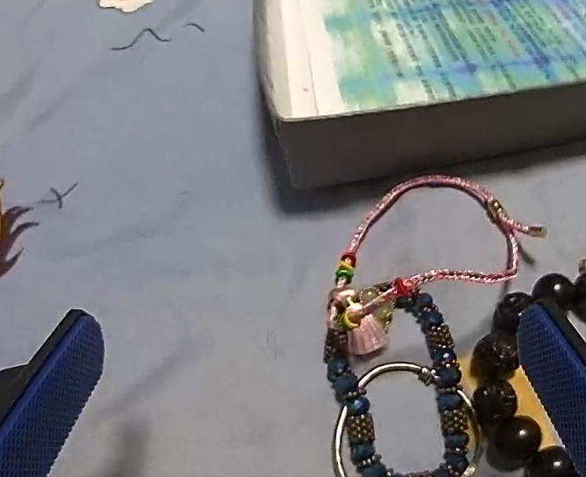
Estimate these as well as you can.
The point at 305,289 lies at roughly 179 millimeters from the camera.
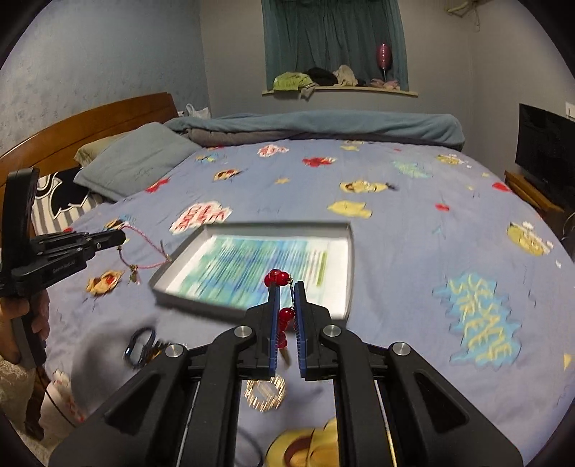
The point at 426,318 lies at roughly 217 millimeters from the camera.
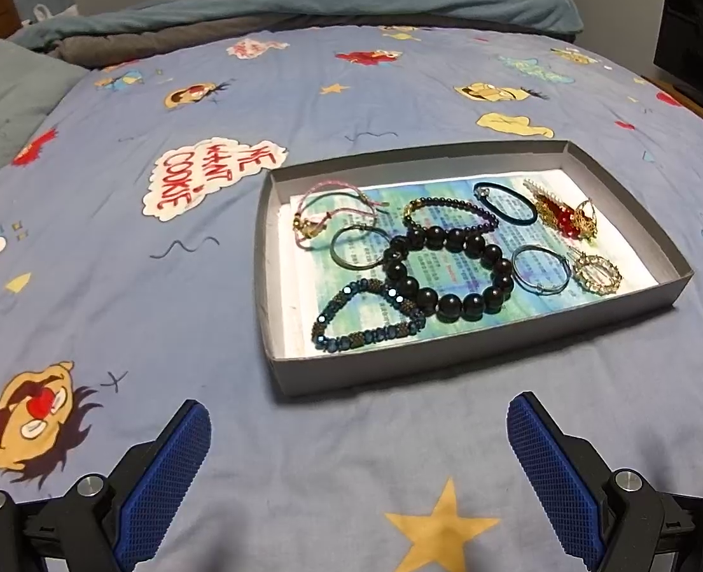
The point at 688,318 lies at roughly 211 millimeters from the camera.
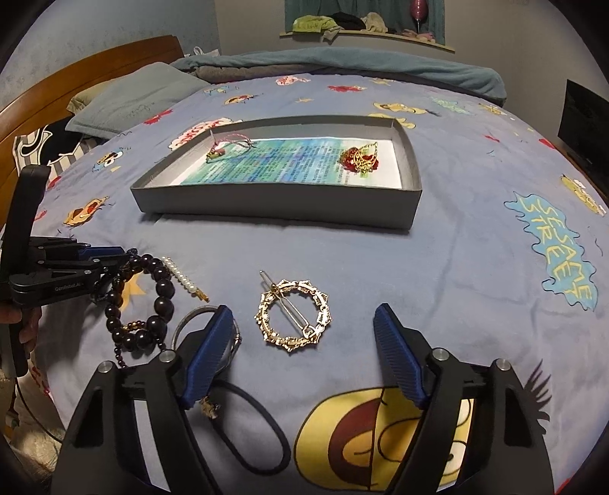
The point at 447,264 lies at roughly 138 millimeters from the camera.
